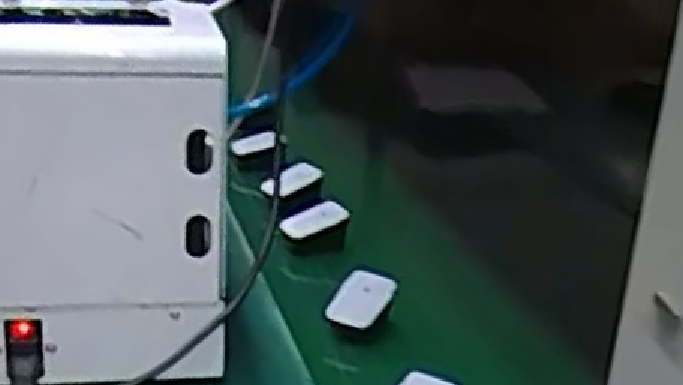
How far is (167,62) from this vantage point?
2.405 ft

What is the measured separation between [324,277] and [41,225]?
406mm

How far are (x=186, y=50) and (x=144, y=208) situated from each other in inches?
4.84

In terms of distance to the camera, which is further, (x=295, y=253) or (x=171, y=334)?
(x=295, y=253)

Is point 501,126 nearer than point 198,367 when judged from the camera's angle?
No

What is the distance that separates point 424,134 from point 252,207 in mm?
554

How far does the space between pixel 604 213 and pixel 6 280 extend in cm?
95.6

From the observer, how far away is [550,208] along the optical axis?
162.3cm

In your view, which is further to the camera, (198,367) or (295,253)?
(295,253)

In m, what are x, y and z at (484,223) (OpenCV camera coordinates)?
(0.239, 0.053, 1.794)

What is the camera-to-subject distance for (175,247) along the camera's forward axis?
789 mm

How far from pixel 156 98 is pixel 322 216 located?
422mm

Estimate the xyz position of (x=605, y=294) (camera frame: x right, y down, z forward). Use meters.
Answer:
(0.376, 0.145, 1.530)

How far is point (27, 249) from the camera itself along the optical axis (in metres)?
0.771

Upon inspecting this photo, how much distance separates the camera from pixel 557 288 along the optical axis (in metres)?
1.613

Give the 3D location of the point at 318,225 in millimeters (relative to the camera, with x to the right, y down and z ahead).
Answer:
(-25, 35, 1141)

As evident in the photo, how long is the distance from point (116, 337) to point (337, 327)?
0.785ft

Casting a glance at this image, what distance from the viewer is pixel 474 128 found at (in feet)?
5.600

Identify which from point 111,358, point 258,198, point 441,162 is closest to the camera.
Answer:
point 111,358

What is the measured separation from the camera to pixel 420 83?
2.044m

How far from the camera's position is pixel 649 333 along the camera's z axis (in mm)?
299

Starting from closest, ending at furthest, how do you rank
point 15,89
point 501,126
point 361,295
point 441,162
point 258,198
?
point 15,89
point 361,295
point 258,198
point 501,126
point 441,162

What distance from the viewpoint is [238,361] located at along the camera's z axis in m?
0.865
